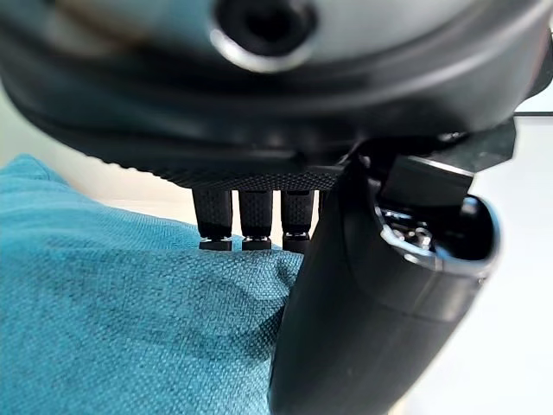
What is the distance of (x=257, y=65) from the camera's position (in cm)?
4.6

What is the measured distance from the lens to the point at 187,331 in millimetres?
81

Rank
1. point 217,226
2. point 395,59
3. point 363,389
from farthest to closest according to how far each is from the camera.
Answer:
1. point 217,226
2. point 363,389
3. point 395,59

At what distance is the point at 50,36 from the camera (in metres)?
0.04

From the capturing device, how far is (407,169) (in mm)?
59

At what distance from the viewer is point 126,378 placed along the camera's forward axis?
8.1 centimetres

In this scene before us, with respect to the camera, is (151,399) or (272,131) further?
(151,399)

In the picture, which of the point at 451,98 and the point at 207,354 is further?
the point at 207,354

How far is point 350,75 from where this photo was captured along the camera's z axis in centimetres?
4.6

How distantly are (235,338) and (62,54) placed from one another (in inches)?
3.13

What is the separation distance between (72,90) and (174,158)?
2.1 cm

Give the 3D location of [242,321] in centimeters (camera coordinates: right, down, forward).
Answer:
(-1.5, 3.3, 8.3)

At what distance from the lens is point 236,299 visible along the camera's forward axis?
0.278 ft

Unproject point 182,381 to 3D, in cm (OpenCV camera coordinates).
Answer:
(-3.3, 5.0, 8.0)

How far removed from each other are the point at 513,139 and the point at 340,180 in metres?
0.04

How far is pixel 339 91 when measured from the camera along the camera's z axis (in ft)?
0.16

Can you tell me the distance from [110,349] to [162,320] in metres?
0.02

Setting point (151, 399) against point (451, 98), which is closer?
point (451, 98)

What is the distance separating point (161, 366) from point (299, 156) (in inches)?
2.97

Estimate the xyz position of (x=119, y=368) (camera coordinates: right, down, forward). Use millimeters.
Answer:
(-53, 47, 81)

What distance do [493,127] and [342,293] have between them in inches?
2.07

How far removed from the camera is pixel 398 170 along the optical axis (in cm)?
5.9

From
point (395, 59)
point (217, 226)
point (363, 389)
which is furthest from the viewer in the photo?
point (217, 226)
